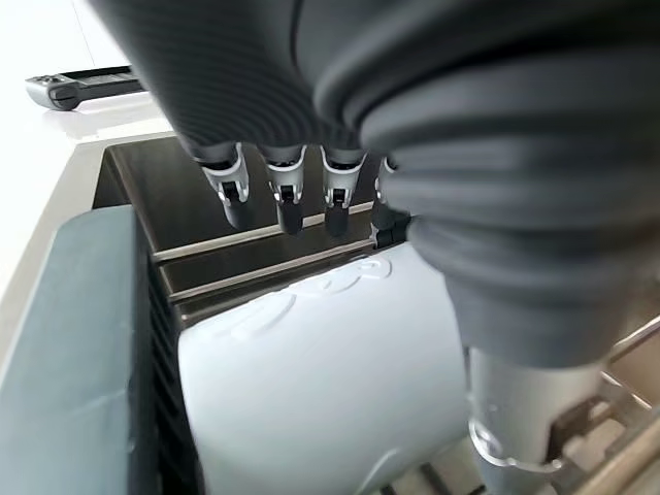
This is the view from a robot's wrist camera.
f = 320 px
The z-distance from the camera to the spot at pixel column 278, row 93 is seven centimetres.
The distance from the camera to the spot at pixel column 161, row 327 is twelve centimetres.
The range from the camera to the spot at pixel column 17, row 465 is seven centimetres.
Comparing how far the spot at pixel column 467, row 243 and the spot at pixel column 375, row 362 are from the camera, the farther is the spot at pixel column 375, row 362.
From where the picture was taken, the spot at pixel column 383, row 466 is about eight centimetres away.
The camera is separated from the spot at pixel column 436, row 266 by seven centimetres.
